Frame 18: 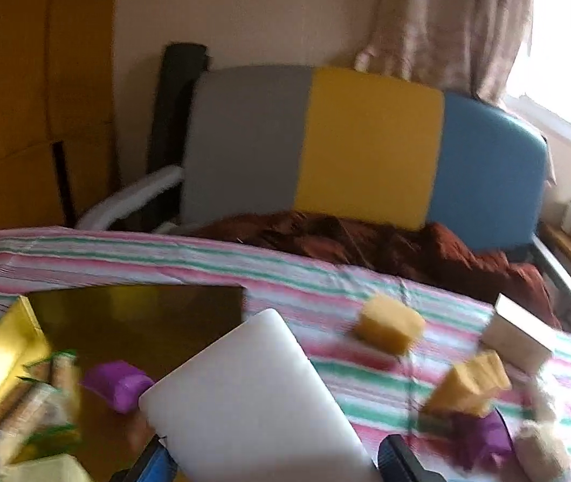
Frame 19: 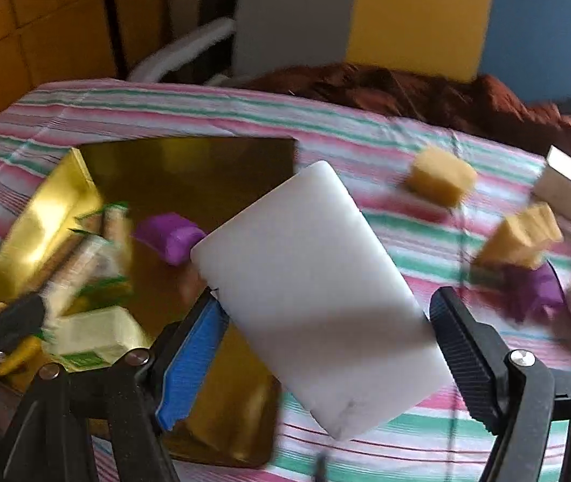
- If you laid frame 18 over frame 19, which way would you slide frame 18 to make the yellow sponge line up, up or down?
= up
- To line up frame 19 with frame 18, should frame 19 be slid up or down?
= down
